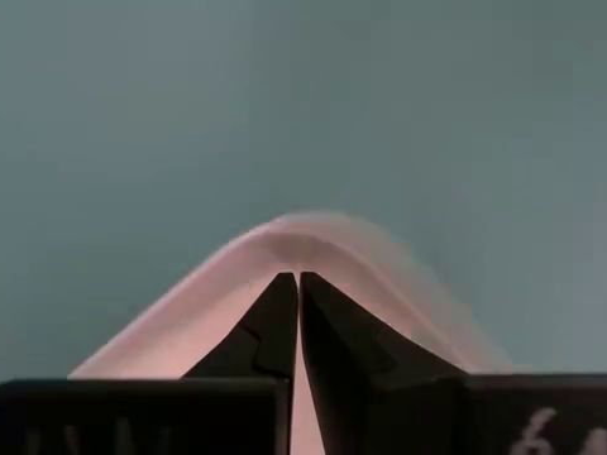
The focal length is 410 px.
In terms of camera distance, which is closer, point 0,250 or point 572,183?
point 0,250

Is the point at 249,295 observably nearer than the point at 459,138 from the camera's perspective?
Yes

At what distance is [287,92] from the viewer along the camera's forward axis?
7.94 inches

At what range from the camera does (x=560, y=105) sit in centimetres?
21.9

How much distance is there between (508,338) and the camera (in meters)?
0.176

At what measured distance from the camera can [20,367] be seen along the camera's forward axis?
14.6 cm

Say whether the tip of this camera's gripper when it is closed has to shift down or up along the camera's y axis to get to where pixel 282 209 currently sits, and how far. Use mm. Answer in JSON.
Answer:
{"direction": "up", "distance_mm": 27}

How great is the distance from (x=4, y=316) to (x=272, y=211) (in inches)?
4.53

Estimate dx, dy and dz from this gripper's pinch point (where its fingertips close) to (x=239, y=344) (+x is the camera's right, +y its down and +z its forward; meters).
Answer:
(-0.011, 0.001, -0.042)

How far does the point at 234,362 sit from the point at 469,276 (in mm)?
144

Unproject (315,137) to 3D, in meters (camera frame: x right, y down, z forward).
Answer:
(0.005, -0.042, 0.195)

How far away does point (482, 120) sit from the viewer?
0.688 feet

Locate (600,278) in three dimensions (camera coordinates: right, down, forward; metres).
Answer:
(0.128, 0.022, 0.190)

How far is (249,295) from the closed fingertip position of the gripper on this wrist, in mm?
60

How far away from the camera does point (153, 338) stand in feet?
0.509

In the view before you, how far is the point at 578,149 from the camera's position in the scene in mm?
211

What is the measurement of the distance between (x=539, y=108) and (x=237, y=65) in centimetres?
15.3

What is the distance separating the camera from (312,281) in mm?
100

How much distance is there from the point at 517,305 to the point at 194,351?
13.5cm

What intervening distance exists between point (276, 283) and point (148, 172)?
0.109 metres

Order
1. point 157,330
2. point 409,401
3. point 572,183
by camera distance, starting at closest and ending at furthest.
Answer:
point 409,401, point 157,330, point 572,183

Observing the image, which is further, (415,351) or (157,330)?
(157,330)

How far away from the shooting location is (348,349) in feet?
0.228

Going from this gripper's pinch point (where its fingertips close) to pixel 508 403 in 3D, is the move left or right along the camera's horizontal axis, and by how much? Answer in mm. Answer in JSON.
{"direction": "right", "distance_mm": 17}

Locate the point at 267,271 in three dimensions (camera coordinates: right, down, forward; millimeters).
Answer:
(-15, 18, 168)

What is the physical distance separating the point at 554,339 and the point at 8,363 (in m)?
0.217

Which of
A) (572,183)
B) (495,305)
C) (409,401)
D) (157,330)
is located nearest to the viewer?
(409,401)
